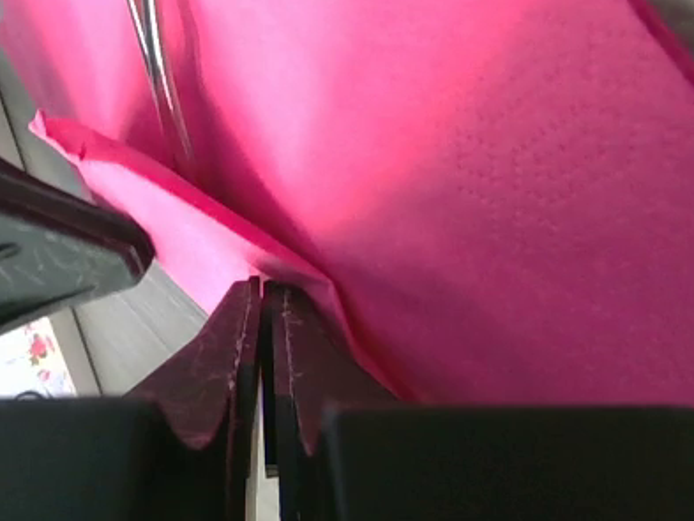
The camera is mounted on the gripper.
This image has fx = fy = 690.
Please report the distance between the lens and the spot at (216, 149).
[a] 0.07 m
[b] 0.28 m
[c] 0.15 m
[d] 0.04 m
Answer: c
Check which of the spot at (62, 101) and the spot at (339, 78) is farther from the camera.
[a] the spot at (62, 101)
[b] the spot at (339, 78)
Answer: a
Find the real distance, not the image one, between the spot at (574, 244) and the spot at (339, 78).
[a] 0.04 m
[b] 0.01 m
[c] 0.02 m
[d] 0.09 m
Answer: a
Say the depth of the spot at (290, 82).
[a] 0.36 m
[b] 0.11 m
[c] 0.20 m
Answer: b
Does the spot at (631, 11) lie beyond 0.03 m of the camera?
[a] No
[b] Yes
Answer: b
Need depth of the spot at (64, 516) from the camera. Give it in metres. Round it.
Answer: 0.03 m
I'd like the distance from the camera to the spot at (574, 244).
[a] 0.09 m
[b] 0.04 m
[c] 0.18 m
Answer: a
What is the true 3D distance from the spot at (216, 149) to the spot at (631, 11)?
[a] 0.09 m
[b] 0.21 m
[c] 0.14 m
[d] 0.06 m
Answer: a
